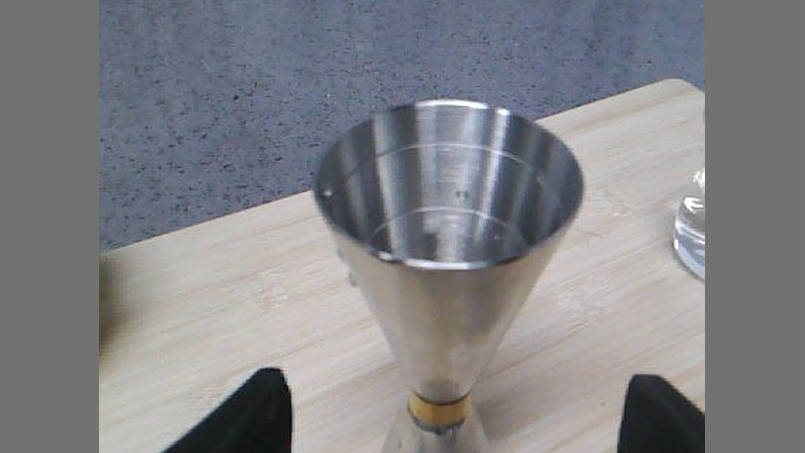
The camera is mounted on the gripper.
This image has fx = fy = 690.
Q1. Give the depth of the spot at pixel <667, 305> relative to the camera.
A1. 9.8 inches.

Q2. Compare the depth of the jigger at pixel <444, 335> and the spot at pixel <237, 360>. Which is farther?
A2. The spot at pixel <237, 360>.

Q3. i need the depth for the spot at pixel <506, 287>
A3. 4.3 inches.

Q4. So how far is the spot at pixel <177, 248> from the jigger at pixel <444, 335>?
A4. 7.2 inches.

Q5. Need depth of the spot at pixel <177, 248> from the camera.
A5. 10.8 inches.

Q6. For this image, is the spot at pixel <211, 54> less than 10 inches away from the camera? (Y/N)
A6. N.

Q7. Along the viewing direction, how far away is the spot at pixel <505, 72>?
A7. 16.2 inches.

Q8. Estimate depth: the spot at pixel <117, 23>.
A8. 18.0 inches.

